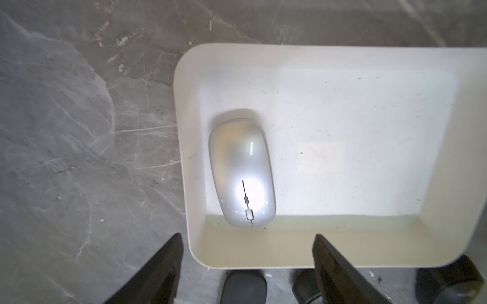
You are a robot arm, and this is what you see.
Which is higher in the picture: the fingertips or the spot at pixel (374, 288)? the fingertips
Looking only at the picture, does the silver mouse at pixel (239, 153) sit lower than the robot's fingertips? no
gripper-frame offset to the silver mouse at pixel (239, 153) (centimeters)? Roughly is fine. left 0 centimetres, up 1 centimetre, forward 7 centimetres
